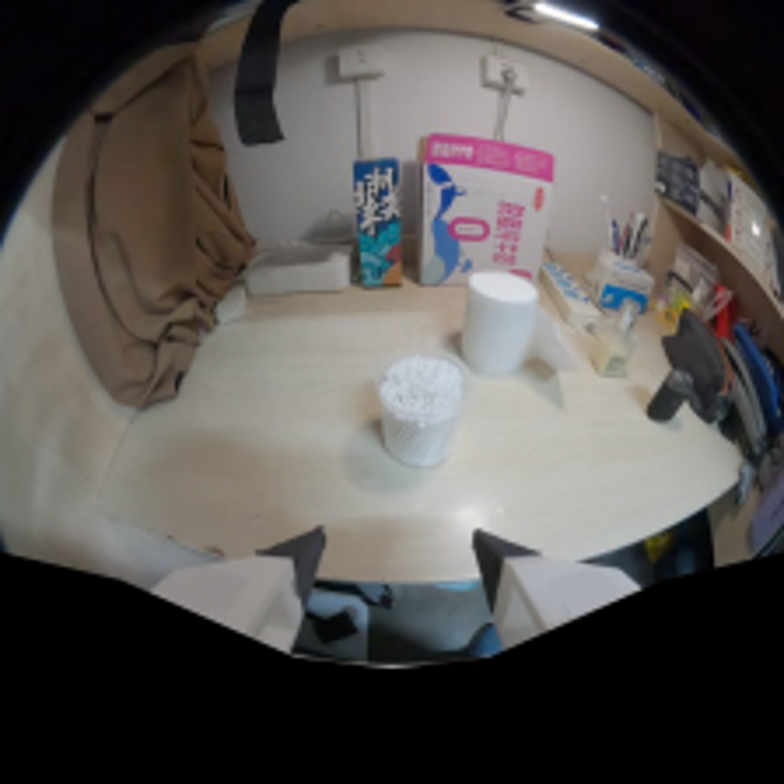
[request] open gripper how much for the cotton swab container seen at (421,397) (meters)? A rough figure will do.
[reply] Roughly 0.06 metres
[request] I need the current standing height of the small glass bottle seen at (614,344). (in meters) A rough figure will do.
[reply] Roughly 0.11 metres
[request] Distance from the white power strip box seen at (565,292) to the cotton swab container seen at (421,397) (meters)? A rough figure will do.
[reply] Roughly 0.41 metres
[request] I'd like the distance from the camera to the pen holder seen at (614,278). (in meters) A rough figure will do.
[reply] Roughly 0.45 metres
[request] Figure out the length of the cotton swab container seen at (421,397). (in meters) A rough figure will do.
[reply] Roughly 0.10 metres
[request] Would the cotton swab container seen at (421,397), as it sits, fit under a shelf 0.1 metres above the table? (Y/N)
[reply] Y
